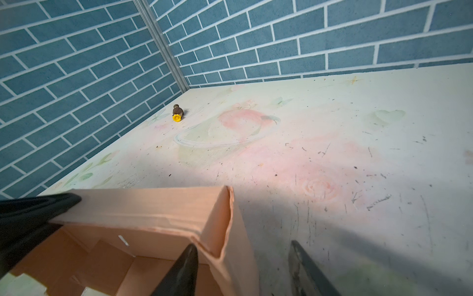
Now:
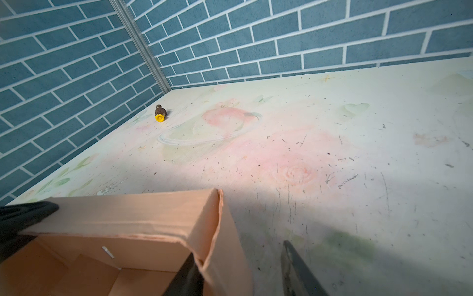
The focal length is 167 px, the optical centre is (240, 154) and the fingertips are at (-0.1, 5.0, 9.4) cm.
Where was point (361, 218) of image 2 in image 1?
[395, 249]
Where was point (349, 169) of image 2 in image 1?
[381, 188]
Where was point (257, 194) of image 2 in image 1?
[273, 208]
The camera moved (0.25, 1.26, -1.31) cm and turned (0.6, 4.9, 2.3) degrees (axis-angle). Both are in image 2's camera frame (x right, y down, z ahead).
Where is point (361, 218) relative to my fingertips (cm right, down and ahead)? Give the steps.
Match in image 1: (395, 249)
Lens distortion: small
With the camera's turn undone = (395, 249) rotated by (-0.6, -4.9, -2.3) degrees = (374, 239)
Disparity in y = 239 − 218 = 21 px
Pixels from centre = 239 − 154 = 85 px
Depth = (focal length × move down − pixels from centre × move ahead) / disparity = (167 × 1.26 − 85 × (-1.31)) / 21 = (210.42 − (-111.35)) / 21 = 321.77 / 21 = 15.3 cm
Right of the camera ≈ 11.1 cm
Down from the camera ≈ 5.4 cm
From the fingertips = (right, down, depth) − fingertips = (11.1, 5.4, 15.3) − (-0.1, 5.0, 9.4) = (11.2, 0.4, 5.9) cm
Between the fingers? no
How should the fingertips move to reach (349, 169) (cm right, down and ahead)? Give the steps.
Match in image 1: (381, 188)
Lens distortion: small, but non-square pixels can throw off triangulation
Depth by eye ≈ 19.9 cm
Right of the camera = (x − centre x) × depth / focal length = (349 − 240) × 19.9 / 167 = 13.0 cm
Down from the camera = (y − centre y) × depth / focal length = (169 − 154) × 19.9 / 167 = 1.8 cm
From the fingertips = (right, down, depth) − fingertips = (13.0, 1.8, 19.9) − (-0.1, 5.0, 9.4) = (13.1, -3.2, 10.5) cm
Between the fingers? no
